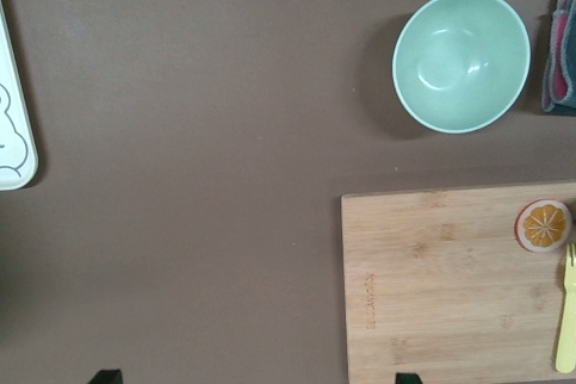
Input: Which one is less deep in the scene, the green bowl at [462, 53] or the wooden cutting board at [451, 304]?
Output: green bowl
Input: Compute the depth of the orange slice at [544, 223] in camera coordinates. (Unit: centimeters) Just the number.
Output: 48.0
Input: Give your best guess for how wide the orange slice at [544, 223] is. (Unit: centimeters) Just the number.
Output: 5.8
